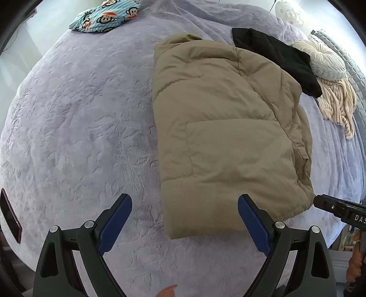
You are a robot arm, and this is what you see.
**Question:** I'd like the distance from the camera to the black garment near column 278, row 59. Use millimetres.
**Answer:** 401 mm.

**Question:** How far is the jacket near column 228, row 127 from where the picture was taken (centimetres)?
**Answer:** 16.1 cm.

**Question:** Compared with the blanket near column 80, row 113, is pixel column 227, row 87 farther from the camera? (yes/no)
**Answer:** No.

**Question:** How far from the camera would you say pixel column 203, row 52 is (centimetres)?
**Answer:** 18.7 cm.

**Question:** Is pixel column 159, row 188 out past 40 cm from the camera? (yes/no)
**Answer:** No.

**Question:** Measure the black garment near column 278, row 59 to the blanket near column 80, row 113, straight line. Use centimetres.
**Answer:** 73.7 cm.

